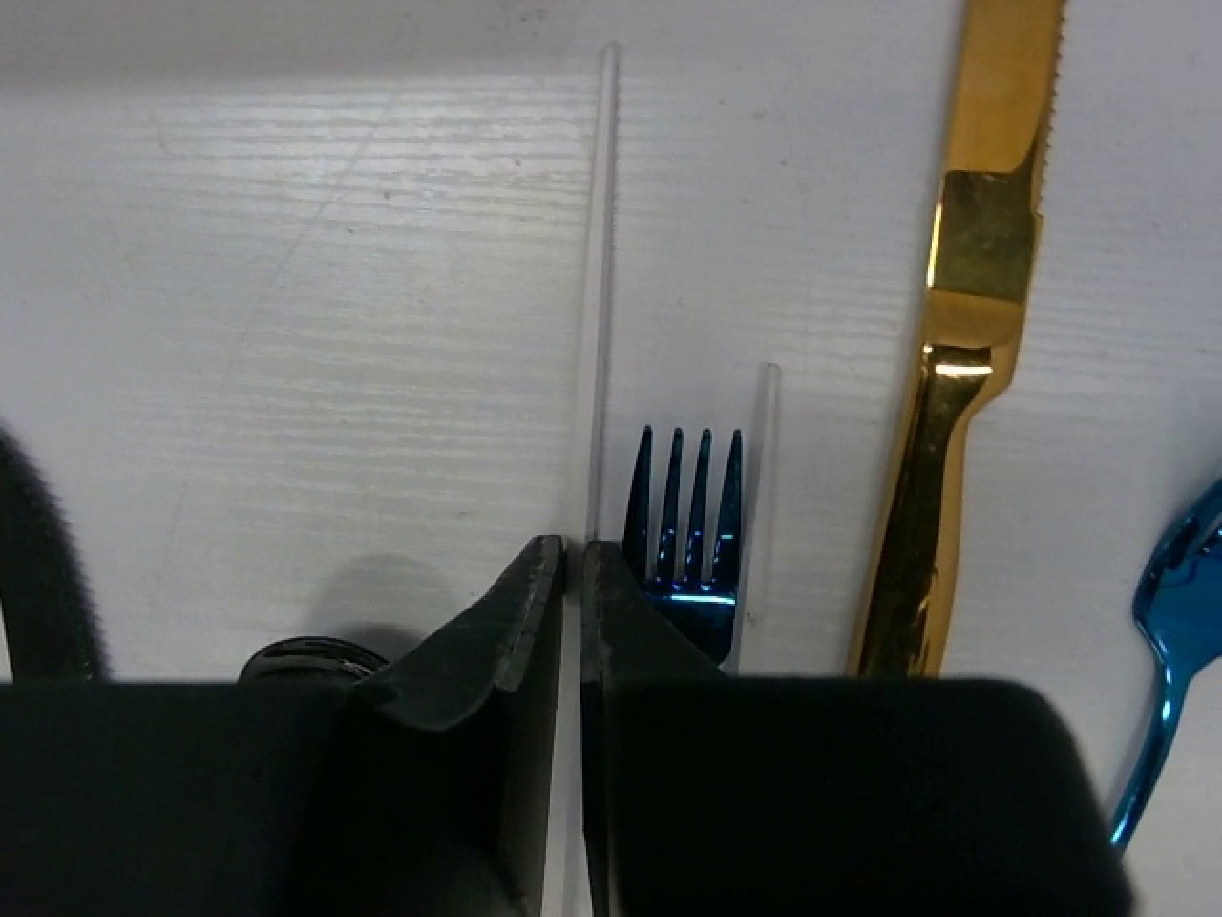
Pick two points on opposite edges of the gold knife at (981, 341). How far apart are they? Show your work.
Actual span ~ 1.8 cm
Opposite edges: (922, 331), (1016, 347)
Span in pixels = sqrt((1016 - 922)**2 + (347 - 331)**2) = 95 px
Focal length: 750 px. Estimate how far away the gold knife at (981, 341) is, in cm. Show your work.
Distance from the camera = focal length * actual span / span in pixels = 750 * 1.8 / 95 = 14.2 cm
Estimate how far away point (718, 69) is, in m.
0.134
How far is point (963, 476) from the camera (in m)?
0.144
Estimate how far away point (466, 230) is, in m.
0.140
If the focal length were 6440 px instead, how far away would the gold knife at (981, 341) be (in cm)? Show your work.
Distance from the camera = focal length * actual span / span in pixels = 6440 * 1.8 / 95 = 122.0 cm
